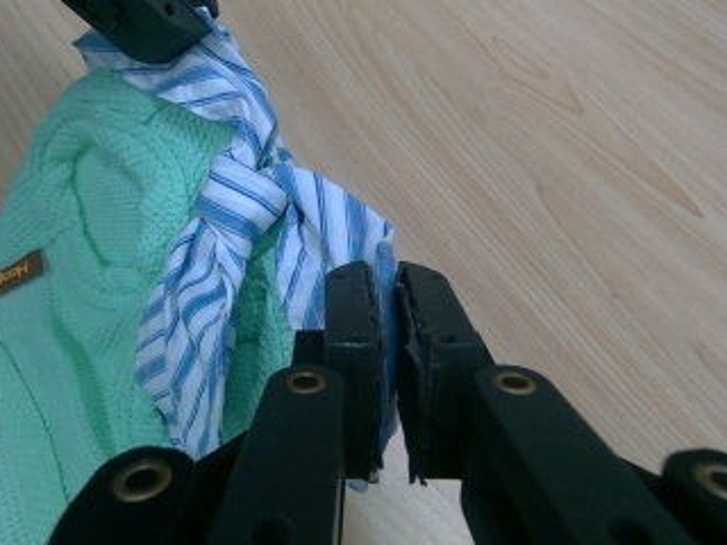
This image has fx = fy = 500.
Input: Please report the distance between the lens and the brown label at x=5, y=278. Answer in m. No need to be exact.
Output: 0.18m.
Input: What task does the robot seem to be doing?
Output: Handling a knotted fabric strip
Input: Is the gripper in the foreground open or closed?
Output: Nearly closed, pinching fabric
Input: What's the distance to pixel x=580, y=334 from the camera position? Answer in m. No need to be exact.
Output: 0.20m.
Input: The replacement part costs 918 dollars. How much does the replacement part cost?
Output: 918 dollars
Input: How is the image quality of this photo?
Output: The photo is a little soft and grainy, with fairly even lighting.
